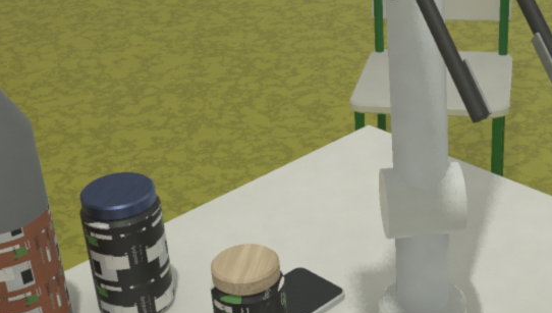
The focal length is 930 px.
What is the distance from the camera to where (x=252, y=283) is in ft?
2.402

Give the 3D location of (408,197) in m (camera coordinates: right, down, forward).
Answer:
(0.115, 0.035, 0.796)

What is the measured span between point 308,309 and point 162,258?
0.503 feet

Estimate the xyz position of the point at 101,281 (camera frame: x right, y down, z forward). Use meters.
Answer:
(-0.171, 0.123, 0.924)

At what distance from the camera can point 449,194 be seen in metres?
0.796

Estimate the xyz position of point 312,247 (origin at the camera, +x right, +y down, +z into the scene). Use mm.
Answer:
(40, 101, 1035)

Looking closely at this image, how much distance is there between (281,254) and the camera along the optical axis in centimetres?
102.8

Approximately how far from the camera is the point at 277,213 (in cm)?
110.6

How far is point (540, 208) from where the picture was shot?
3.502 ft

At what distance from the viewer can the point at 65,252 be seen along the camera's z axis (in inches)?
112.29

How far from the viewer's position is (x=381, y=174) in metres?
0.825

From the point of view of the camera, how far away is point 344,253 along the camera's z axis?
1.019m

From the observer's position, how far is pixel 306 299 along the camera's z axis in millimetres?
937
